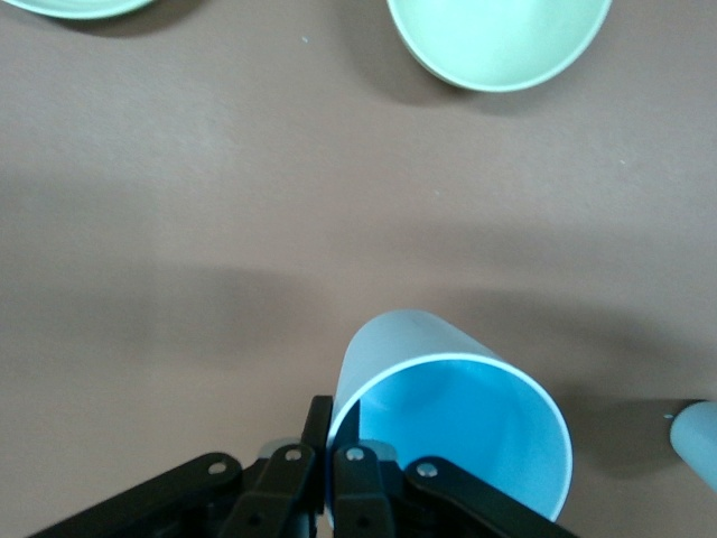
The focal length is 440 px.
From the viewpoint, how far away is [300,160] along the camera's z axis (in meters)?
0.31

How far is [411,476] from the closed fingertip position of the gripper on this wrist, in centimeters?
6.1

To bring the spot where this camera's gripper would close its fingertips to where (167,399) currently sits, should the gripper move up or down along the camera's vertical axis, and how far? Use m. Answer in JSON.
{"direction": "down", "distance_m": 0.038}

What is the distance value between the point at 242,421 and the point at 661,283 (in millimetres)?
360

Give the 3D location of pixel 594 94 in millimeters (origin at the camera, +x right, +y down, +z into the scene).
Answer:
(171, -132, 316)

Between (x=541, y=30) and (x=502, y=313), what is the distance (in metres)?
0.20

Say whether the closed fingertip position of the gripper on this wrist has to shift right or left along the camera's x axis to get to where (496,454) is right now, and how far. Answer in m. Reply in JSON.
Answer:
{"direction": "right", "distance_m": 0.065}

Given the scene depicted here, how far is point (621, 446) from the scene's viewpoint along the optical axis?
381mm

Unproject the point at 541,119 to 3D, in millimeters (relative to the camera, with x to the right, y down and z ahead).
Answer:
(132, -114, 318)

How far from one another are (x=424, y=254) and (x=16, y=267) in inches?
11.85

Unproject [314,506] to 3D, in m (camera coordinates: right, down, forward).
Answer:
(-0.014, 0.066, 0.122)

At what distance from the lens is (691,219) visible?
0.34 meters

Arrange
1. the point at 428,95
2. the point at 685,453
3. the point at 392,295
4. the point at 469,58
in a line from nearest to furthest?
the point at 469,58, the point at 428,95, the point at 392,295, the point at 685,453

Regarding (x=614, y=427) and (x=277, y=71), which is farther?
(x=614, y=427)

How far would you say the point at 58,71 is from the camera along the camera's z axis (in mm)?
290

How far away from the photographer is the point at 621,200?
1.096ft

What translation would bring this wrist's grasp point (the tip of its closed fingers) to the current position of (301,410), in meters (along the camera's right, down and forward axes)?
(-0.039, 0.049, 0.189)

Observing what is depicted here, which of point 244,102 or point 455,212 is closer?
point 244,102

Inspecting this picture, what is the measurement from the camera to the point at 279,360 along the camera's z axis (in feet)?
1.12

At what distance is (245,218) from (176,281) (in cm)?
7.2

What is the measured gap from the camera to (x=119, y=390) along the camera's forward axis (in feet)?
1.11

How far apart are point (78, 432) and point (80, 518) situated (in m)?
0.31

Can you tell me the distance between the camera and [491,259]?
33.7 centimetres

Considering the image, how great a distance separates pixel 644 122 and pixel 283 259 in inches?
11.40

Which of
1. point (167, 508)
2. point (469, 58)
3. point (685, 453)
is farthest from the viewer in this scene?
point (685, 453)

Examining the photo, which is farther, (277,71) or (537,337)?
(537,337)

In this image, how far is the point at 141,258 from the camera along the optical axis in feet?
1.05
